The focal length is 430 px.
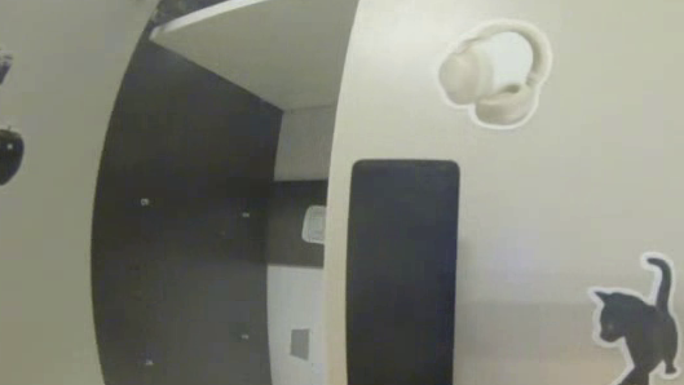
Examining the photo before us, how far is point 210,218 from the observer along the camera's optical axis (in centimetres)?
44.5

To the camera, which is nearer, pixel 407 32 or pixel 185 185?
pixel 407 32

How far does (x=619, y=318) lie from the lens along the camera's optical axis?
109 millimetres

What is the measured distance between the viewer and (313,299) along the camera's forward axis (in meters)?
0.503

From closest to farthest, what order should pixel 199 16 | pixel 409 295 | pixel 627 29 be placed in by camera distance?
pixel 409 295 → pixel 627 29 → pixel 199 16

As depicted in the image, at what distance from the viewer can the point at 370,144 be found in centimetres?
15.6

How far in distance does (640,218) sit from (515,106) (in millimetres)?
65

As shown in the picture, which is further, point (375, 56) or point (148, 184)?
point (148, 184)

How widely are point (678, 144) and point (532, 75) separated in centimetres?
6.3

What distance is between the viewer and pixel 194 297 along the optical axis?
1.351 ft

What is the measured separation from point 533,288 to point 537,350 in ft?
0.082

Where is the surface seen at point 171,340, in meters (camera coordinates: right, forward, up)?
(-0.183, 0.368, -0.152)

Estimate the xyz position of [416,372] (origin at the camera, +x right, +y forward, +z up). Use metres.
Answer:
(0.018, 0.101, -0.055)

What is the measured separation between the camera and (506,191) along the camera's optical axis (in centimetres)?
13.4

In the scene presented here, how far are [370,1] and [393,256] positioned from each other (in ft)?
0.448

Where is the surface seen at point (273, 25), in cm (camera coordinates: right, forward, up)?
(-7.2, 34.0, 16.7)

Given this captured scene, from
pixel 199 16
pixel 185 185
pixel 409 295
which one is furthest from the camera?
pixel 185 185

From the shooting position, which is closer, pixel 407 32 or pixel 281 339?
pixel 407 32

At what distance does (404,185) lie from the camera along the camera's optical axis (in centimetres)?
11.2

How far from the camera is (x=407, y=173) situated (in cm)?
11.2

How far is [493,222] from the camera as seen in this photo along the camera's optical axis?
0.436 feet

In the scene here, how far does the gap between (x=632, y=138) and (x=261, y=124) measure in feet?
1.530

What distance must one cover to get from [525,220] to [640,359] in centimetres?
7.2
